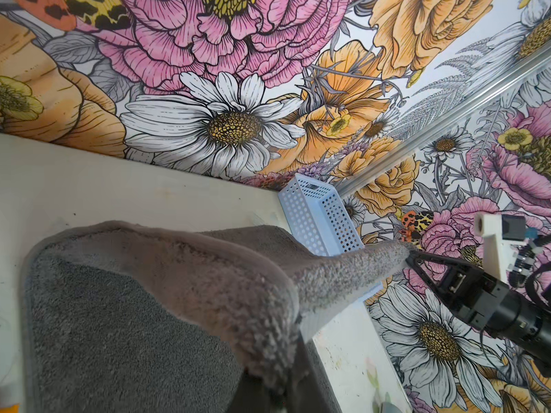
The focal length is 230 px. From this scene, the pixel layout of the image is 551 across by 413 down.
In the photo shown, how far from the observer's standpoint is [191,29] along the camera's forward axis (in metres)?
0.274

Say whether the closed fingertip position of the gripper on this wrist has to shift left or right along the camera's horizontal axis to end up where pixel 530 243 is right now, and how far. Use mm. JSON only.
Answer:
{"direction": "right", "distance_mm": 335}

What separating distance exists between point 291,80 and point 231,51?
0.116 m

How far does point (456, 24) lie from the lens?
42.0 centimetres

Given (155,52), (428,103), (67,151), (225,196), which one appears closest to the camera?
(155,52)

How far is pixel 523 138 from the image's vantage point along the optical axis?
599 millimetres

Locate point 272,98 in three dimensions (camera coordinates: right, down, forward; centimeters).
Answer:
(-0.5, -18.0, 40.5)

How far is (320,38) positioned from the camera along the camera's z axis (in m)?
0.343

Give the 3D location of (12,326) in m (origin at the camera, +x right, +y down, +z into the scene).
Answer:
(-0.243, 0.104, 0.221)

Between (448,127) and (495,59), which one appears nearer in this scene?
(495,59)

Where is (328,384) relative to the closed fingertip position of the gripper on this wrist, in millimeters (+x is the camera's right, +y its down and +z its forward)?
(104, 279, 372)

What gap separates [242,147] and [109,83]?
9.55 inches

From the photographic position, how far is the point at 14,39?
228 mm

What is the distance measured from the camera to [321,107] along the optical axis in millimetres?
473

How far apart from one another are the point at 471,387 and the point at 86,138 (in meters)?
1.026

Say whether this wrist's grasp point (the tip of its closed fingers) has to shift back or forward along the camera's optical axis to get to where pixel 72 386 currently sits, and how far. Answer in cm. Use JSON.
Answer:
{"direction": "forward", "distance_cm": 13.5}

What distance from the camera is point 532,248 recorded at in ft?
0.989

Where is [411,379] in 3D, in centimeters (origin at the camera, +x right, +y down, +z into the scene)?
(41.9, 49.7, 72.6)

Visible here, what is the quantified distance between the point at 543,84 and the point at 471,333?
0.642 meters

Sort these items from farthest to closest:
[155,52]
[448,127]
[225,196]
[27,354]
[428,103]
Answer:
1. [448,127]
2. [428,103]
3. [225,196]
4. [155,52]
5. [27,354]

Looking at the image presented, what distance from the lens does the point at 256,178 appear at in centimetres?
61.9

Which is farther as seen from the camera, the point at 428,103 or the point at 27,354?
the point at 428,103

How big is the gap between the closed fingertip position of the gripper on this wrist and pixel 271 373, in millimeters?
29

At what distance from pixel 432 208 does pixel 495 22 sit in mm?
445

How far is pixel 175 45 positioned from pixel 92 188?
0.703 feet

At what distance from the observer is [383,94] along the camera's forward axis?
0.509m

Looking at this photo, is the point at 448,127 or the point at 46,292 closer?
the point at 46,292
